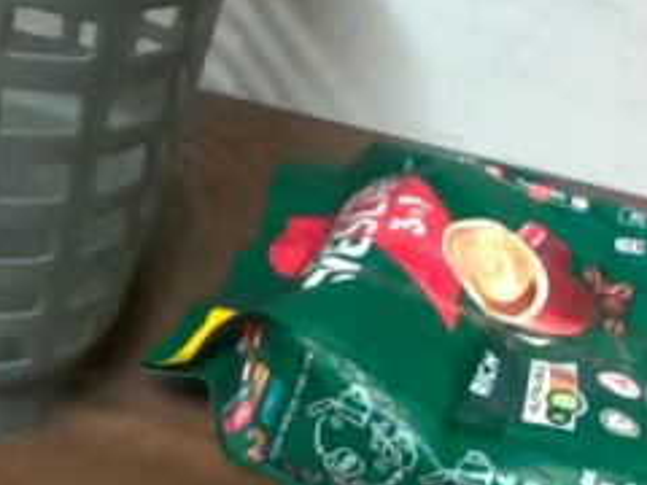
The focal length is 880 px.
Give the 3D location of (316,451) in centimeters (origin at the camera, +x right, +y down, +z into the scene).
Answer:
(-0.3, 7.3, 30.9)

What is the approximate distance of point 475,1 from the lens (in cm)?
58.7

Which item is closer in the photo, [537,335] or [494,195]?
[537,335]

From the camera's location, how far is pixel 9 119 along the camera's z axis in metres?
0.226

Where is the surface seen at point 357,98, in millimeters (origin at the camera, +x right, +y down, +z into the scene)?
(23, -103, 628)

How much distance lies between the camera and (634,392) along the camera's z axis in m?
0.316

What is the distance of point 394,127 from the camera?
0.638m

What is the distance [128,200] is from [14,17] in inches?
3.24

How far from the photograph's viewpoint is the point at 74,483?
30.5 centimetres

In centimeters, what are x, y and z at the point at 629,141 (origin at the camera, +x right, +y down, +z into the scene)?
(21.3, -7.2, 63.4)

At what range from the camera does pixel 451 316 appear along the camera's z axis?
1.097ft

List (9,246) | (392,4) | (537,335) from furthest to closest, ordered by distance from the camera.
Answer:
(392,4), (537,335), (9,246)

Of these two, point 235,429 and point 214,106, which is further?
point 214,106

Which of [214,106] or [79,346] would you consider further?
[214,106]

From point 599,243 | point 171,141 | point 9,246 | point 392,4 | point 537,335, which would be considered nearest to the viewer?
point 9,246

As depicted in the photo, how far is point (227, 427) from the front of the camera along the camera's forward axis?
0.332 m

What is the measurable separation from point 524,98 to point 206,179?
241mm

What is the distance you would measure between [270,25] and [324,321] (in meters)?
0.346

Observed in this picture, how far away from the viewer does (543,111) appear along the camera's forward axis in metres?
0.626

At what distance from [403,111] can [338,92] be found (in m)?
0.048

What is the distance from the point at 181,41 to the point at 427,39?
0.385 meters

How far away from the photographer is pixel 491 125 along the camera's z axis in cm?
63.3

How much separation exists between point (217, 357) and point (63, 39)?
15.1cm
